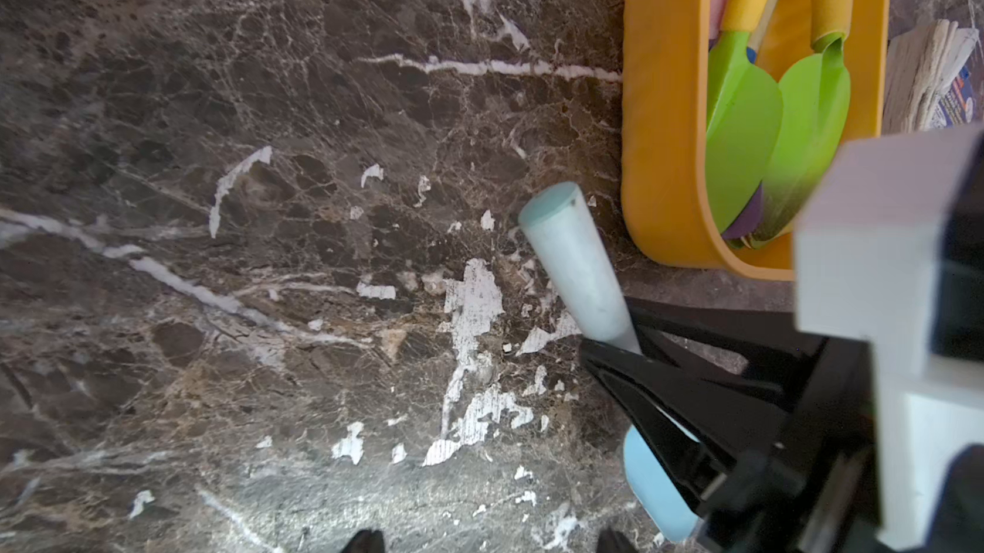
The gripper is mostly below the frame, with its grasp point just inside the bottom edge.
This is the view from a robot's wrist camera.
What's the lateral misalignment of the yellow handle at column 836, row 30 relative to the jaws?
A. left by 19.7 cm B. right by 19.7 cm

B. right by 19.7 cm

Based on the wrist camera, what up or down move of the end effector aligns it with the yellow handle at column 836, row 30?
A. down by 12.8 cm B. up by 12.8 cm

B. up by 12.8 cm

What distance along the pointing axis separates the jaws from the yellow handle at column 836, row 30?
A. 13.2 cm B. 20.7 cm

B. 20.7 cm

